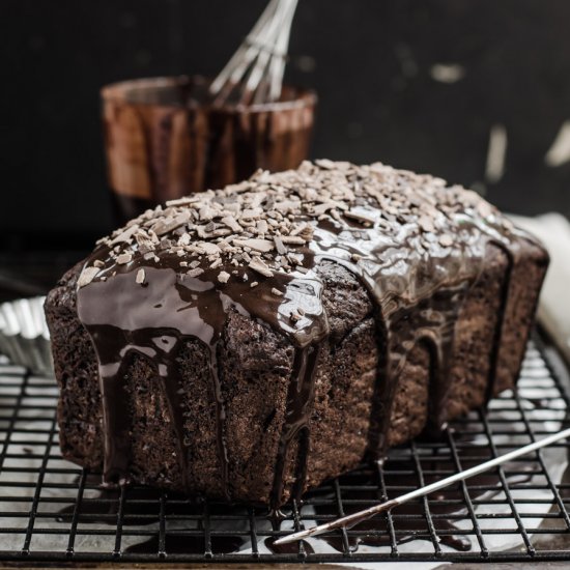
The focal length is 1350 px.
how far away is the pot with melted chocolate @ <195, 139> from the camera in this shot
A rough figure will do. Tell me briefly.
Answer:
It's roughly 68 centimeters from the lens.
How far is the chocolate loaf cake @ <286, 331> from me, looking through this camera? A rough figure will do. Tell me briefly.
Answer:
The chocolate loaf cake @ <286, 331> sits about 50 centimeters away.
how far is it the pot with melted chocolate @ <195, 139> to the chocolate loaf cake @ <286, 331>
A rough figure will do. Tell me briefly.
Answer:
About 21 centimeters, straight-line.
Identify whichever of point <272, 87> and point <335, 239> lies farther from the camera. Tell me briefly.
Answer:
Point <272, 87> is the more distant one.
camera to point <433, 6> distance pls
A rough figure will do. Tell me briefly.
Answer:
Its depth is about 82 centimeters.
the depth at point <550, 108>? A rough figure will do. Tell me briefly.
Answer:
It's about 86 centimeters away.
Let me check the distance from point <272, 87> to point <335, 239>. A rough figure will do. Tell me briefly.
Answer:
21 centimeters or so.
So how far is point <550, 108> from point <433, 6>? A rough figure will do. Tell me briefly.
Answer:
Best guess: 11 centimeters.
